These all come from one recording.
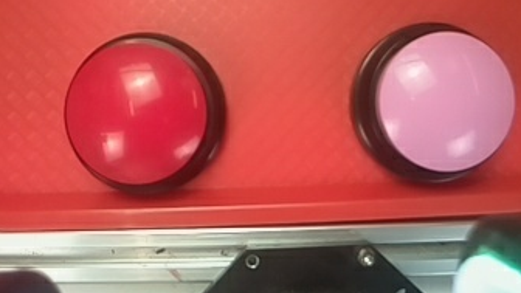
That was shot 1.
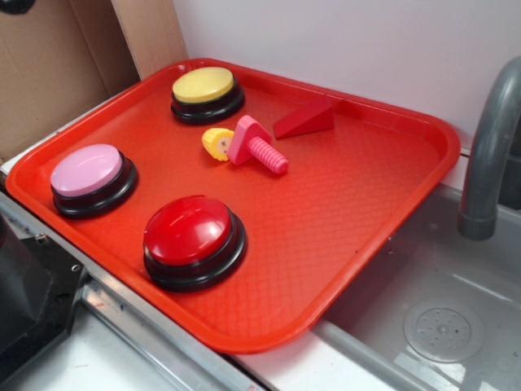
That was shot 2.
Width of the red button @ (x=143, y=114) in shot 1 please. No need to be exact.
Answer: 3 in
